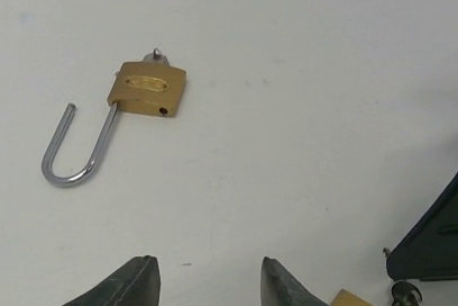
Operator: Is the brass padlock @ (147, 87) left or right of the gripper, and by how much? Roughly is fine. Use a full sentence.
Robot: The left/right gap between the gripper fingers and the brass padlock @ (147, 87) measures 2 in to the left.
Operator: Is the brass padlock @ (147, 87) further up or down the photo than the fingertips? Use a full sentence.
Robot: In the photo, the brass padlock @ (147, 87) appears further up.
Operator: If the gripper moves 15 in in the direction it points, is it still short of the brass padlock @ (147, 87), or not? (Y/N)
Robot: N
